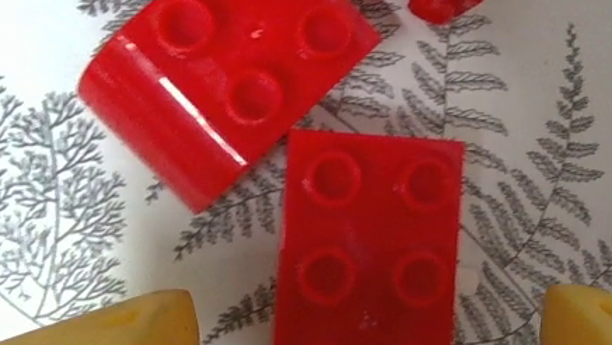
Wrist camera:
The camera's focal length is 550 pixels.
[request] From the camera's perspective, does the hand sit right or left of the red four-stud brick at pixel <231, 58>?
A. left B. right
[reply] B.
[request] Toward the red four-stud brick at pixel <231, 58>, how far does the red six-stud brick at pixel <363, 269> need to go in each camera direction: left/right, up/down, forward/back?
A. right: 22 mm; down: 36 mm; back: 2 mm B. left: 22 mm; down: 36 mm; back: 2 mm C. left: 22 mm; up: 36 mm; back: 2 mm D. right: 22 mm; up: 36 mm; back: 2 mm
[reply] C.
